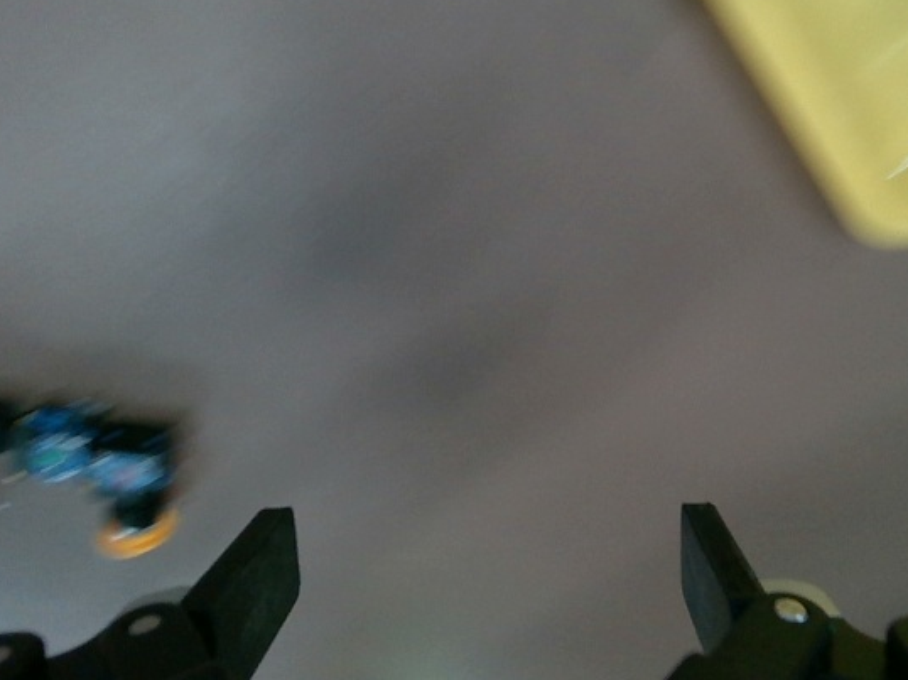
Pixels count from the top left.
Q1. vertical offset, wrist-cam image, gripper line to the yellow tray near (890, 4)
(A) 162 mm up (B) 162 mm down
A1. (A)

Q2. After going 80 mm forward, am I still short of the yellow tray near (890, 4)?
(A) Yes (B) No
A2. (A)

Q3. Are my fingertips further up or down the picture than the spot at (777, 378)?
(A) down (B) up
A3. (A)

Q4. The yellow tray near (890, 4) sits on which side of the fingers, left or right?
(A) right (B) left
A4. (A)

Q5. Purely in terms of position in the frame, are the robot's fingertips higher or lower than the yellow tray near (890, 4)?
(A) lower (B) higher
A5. (A)

